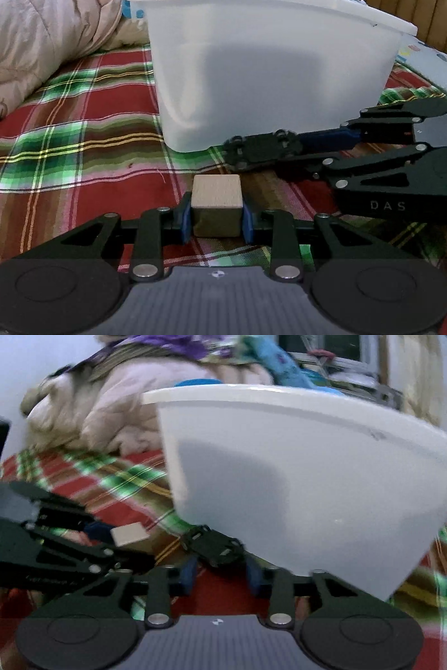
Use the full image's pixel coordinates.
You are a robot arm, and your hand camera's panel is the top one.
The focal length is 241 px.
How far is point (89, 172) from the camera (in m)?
0.177
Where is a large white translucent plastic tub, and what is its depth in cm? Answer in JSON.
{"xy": [264, 67], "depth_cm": 16.6}
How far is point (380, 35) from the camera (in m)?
0.161
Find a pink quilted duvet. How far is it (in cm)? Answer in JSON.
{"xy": [22, 35], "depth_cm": 23.0}
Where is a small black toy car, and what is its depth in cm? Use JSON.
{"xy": [262, 147], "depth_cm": 18.9}
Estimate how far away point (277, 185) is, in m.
0.180
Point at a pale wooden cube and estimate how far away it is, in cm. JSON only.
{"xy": [216, 210], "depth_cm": 12.2}
